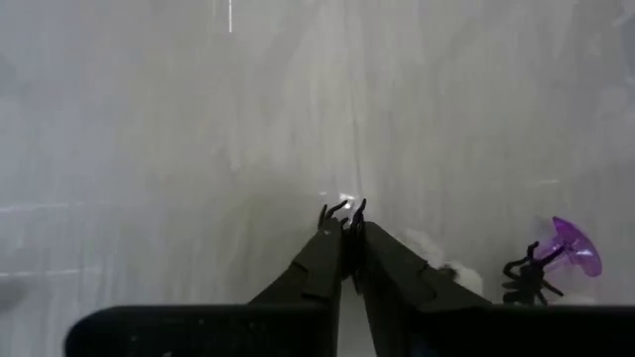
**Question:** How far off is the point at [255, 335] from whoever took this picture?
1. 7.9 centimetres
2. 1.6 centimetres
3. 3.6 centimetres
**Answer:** 3

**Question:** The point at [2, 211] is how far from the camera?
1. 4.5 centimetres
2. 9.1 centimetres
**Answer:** 2

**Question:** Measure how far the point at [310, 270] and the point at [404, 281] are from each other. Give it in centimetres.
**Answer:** 2.0 centimetres

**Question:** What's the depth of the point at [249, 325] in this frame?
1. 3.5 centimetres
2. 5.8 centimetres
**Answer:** 1

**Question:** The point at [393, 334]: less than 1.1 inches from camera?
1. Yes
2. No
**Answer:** 2

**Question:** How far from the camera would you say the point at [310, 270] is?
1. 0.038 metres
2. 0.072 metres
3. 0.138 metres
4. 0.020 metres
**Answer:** 2

